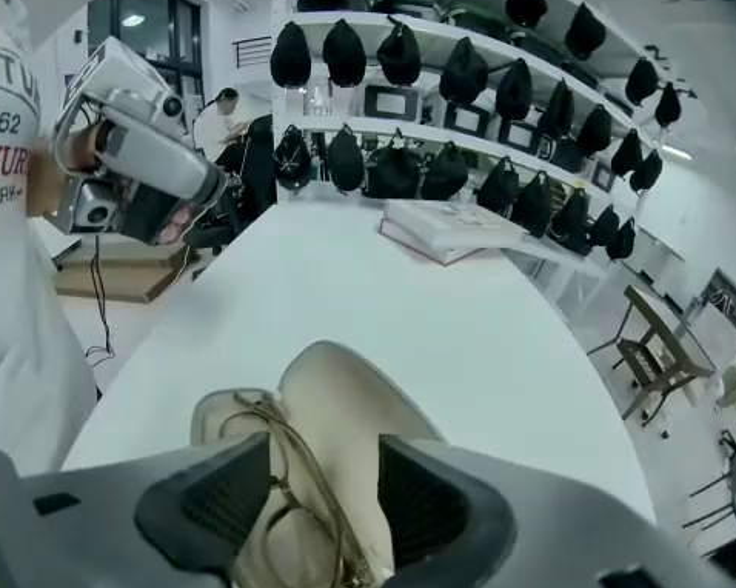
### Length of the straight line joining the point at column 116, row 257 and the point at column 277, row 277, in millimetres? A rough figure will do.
That's roughly 1995mm.

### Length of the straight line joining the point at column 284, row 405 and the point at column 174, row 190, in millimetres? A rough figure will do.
That's roughly 162mm.

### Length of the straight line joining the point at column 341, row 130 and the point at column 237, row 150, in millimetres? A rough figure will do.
That's roughly 1460mm.

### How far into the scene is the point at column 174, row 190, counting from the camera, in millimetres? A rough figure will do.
98mm or so.

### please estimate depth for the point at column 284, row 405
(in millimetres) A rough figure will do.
Depth: 154mm.

